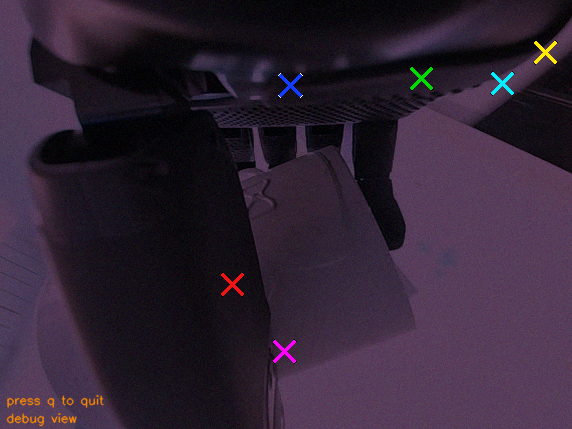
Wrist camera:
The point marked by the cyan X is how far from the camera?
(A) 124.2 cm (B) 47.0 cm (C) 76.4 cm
B
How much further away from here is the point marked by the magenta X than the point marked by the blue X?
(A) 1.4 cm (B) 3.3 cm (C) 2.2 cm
B
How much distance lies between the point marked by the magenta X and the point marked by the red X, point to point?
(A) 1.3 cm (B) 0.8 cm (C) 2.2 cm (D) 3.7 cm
D
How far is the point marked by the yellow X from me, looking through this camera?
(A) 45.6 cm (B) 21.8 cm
A
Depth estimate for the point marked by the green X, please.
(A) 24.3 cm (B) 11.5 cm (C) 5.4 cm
C
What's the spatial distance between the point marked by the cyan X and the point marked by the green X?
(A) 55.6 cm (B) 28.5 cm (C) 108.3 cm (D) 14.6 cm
A
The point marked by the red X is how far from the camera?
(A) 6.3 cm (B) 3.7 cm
A
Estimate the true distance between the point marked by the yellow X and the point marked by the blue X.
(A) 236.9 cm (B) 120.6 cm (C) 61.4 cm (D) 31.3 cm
C
